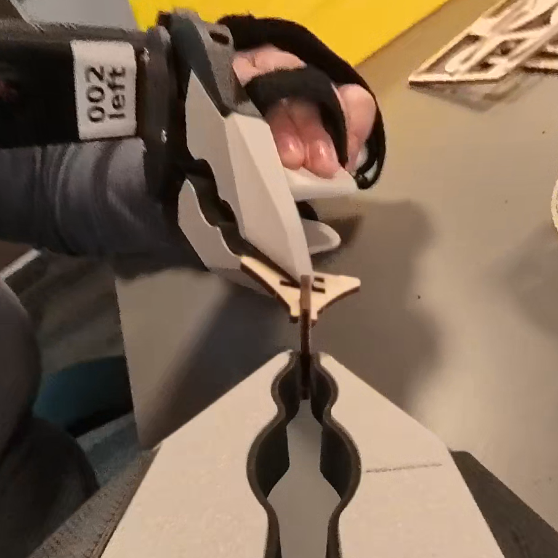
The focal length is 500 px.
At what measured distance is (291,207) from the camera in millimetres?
172

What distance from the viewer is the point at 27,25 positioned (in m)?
0.24

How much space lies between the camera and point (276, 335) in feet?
0.85

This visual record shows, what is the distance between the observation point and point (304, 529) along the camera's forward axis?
0.553 feet

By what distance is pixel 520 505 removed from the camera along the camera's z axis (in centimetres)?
7.4

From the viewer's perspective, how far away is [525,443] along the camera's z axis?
0.15m

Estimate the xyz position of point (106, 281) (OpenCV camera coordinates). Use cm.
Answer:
(-68.0, 4.5, 209.7)

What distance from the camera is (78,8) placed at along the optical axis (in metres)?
2.58

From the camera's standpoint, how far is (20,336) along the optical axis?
0.31 m

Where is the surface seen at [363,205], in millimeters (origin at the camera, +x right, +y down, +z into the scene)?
(51, -38, 308)

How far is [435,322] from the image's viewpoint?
21.3cm

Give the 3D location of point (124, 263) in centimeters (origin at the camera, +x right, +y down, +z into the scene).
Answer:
(-12.0, -0.5, 41.5)
